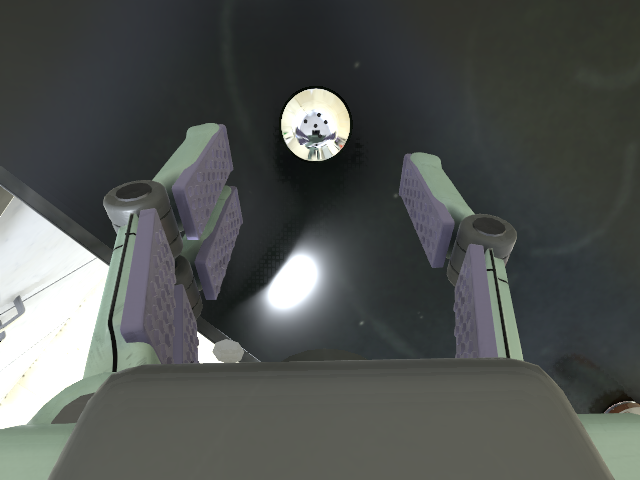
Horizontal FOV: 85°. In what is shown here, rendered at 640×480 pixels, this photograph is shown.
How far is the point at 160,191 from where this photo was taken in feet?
0.294

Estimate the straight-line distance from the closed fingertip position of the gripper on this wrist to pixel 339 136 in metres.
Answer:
0.038

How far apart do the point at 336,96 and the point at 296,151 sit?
0.029 metres

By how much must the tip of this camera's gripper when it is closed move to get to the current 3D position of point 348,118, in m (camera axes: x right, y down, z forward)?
(0.013, -0.037, 0.023)

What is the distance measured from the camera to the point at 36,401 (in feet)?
4.071

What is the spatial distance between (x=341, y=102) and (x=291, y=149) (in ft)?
0.098

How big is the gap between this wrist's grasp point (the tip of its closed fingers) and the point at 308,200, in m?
0.118

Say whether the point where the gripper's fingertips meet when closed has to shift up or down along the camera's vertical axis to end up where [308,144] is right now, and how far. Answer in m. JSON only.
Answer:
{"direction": "up", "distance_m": 0.025}

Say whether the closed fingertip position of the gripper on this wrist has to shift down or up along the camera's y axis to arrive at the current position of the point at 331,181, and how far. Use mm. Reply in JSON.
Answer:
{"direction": "up", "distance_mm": 24}

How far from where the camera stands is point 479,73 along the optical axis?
8.82 inches

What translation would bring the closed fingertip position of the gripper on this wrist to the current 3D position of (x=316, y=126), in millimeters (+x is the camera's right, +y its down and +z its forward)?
(-1, -32, 18)

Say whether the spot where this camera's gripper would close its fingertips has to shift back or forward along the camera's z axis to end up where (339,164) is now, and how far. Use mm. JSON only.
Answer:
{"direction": "forward", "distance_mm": 109}

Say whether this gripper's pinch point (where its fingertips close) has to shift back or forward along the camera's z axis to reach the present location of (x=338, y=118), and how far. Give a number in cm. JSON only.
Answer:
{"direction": "forward", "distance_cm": 2.0}

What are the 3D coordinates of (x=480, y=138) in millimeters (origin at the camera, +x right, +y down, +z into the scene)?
(108, -68, 236)

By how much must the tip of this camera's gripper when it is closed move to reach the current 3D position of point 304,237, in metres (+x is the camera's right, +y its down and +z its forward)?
(-0.011, 0.015, 0.125)

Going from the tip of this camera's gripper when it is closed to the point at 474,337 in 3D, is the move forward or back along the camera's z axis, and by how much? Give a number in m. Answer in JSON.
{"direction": "back", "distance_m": 0.060}

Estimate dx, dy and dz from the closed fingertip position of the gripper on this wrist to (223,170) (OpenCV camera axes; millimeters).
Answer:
(-35, -9, -3)

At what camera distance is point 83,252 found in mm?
654

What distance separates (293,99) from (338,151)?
0.030 m

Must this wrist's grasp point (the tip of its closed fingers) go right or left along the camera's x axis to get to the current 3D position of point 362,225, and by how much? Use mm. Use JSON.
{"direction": "right", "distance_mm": 31}
